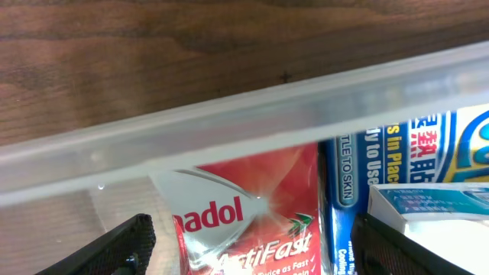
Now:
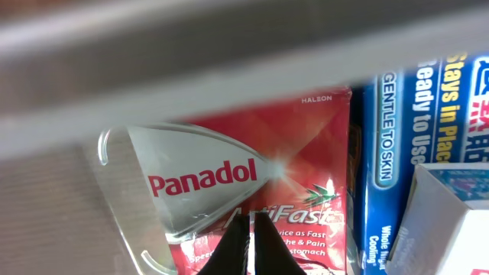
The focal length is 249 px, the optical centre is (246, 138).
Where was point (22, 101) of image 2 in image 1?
[29, 132]
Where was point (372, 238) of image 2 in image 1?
[341, 251]
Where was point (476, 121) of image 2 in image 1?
[415, 148]
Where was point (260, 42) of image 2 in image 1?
[242, 82]
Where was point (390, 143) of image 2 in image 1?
[348, 167]
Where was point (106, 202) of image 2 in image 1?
[101, 224]
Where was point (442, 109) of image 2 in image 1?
[388, 139]
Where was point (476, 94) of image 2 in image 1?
[413, 127]
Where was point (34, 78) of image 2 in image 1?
[41, 111]
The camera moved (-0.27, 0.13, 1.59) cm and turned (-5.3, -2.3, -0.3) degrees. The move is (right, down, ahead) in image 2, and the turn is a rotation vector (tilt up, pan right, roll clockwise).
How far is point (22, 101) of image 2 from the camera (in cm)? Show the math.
In image 1: (29, 132)
Lens distortion: small
Corrected for the turn = (29, 132) rotated by (5.3, 2.3, 0.3) degrees = (45, 108)
Disparity in x = 45 - 22 = 23 px
Pixels from centre = 45 - 246 = -201 px
Depth = (focal length * move right - pixels from centre * move ahead) / disparity = (249 * (-0.27) - (-201) * 1.59) / 23 = (-67.23 - (-319.59)) / 23 = 252.36 / 23 = 11.0 cm
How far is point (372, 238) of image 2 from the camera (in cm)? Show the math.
In image 1: (341, 251)
Lens distortion: small
Corrected for the turn = (341, 251) rotated by (5.3, 2.3, 0.3) degrees = (348, 226)
Disparity in x = 348 - 372 = -24 px
Pixels from centre = 348 - 246 = 102 px
Depth = (focal length * move right - pixels from centre * move ahead) / disparity = (249 * (-0.27) - 102 * 1.59) / (-24) = (-67.23 - 162.18) / (-24) = -229.41 / (-24) = 9.6 cm
